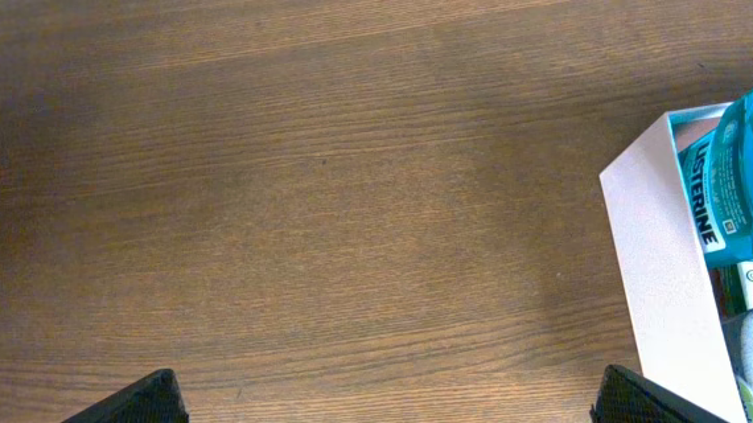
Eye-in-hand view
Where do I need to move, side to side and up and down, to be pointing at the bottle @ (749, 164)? right 151 millimeters, then up 21 millimeters
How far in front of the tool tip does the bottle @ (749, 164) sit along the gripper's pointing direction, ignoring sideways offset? 105 millimeters
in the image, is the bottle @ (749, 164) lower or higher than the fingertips higher
